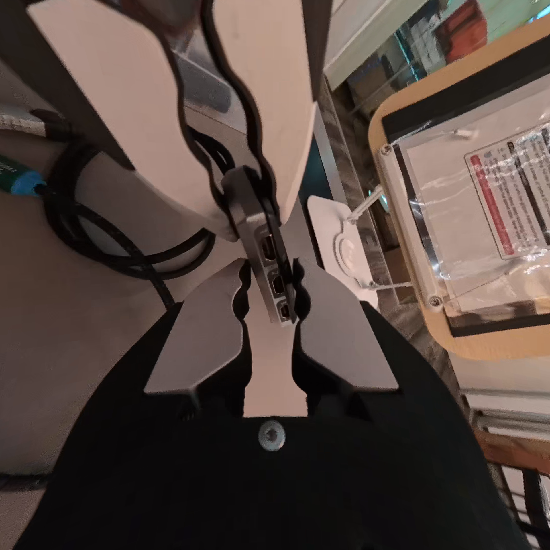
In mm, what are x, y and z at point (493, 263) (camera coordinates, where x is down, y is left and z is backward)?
(-12, -239, -253)

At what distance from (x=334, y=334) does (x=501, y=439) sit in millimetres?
3127

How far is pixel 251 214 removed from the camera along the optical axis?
9.1 centimetres

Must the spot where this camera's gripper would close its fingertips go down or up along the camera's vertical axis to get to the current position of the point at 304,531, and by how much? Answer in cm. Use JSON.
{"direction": "down", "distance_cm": 5.0}

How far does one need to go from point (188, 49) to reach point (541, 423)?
16.739 ft

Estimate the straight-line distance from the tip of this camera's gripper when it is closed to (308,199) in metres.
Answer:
0.282

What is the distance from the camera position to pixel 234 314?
8.8 centimetres

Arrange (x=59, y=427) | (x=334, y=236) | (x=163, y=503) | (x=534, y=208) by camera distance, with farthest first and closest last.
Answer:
1. (x=334, y=236)
2. (x=534, y=208)
3. (x=59, y=427)
4. (x=163, y=503)

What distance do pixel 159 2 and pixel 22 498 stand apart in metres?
0.236

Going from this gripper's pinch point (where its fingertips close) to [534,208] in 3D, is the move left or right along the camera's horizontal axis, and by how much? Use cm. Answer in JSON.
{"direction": "right", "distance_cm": 27.2}

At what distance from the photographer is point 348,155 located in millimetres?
2733

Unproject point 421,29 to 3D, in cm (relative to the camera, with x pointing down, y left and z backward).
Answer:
(-258.4, -154.6, -243.0)

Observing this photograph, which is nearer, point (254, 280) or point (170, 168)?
point (170, 168)

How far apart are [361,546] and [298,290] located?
7.6 centimetres

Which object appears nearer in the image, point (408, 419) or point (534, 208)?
point (408, 419)

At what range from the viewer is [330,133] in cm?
252.7

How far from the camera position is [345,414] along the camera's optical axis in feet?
0.217

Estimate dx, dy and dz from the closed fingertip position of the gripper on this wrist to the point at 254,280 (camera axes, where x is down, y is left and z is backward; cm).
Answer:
(1.4, 2.3, -12.3)

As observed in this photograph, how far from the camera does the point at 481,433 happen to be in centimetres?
214.8

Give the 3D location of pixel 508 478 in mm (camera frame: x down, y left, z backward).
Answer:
(2897, -3329, -3284)

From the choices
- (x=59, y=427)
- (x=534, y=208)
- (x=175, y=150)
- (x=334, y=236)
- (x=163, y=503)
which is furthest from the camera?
(x=334, y=236)

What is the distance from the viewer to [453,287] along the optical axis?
26.5 centimetres

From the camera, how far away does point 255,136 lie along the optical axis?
0.087 metres

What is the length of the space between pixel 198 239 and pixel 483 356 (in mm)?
332

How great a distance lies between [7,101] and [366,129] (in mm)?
4347

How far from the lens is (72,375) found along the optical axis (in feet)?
0.482

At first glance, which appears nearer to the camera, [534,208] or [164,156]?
[164,156]
